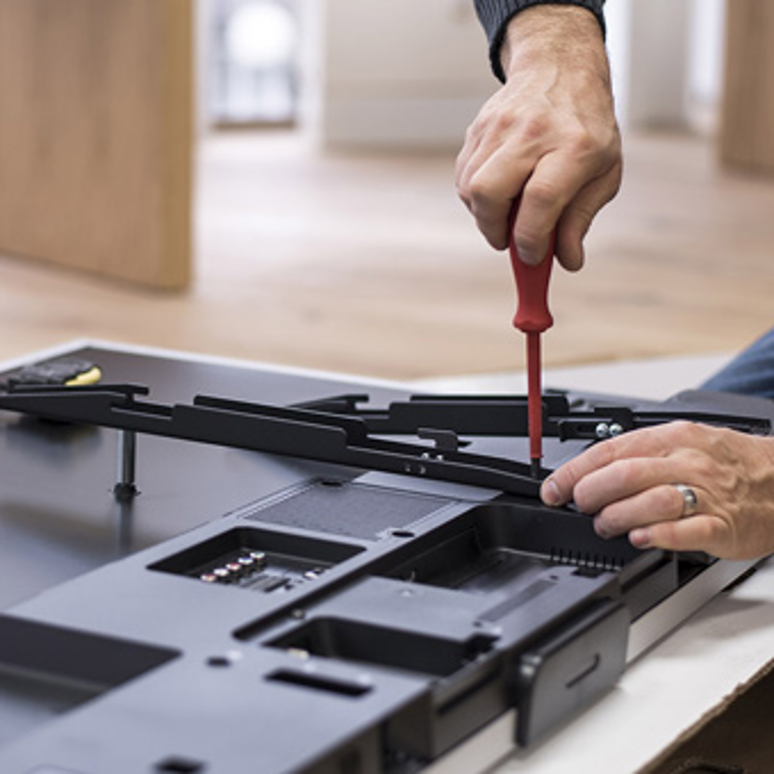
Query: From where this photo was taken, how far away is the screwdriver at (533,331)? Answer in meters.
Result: 1.74 m, roughly.
